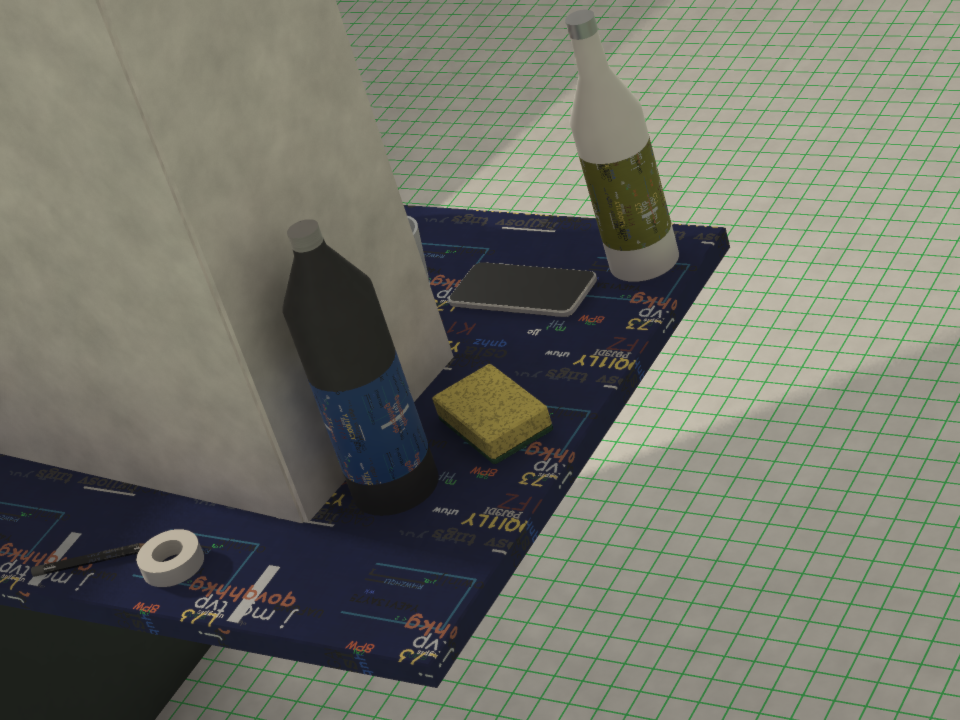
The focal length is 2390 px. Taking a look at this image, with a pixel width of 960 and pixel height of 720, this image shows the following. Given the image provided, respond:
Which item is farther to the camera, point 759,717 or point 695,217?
point 695,217

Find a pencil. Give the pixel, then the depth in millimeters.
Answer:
(86, 559), 2382 millimeters

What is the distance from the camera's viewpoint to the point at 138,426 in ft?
7.887

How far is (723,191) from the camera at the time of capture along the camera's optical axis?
13.427 feet

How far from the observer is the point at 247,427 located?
229.9 cm

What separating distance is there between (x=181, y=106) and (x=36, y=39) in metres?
0.138

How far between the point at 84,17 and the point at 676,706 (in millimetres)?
1447

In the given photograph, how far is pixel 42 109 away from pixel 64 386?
37.5cm

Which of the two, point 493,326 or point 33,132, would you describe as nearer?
point 33,132

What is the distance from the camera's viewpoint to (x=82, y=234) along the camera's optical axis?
7.369ft

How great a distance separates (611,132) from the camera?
2.431 meters

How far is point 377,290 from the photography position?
2.390m

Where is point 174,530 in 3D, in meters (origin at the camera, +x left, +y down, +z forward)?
(0.302, 0.169, 2.365)

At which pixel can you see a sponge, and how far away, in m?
[492,413], 2.364 m

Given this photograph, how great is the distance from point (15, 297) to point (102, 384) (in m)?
0.122

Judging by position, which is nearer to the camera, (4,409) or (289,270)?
(289,270)

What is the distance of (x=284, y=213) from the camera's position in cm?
225.4

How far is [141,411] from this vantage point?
2.383 metres

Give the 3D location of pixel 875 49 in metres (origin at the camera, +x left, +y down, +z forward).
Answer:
(-0.717, -0.563, 4.340)
